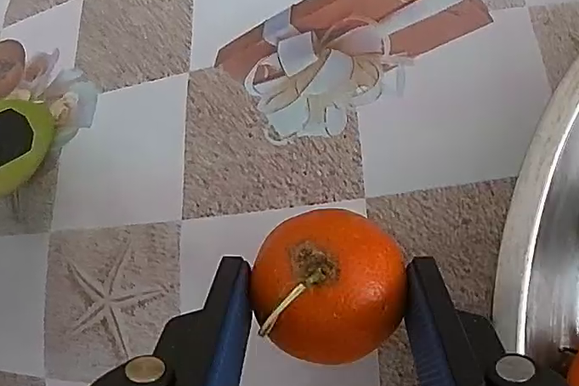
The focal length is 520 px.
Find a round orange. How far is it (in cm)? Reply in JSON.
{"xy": [350, 265], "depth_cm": 10.6}
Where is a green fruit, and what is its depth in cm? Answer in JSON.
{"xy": [43, 123], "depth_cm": 20.6}
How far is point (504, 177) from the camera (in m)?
0.155
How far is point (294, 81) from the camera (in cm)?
18.8
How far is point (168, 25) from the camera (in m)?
0.217
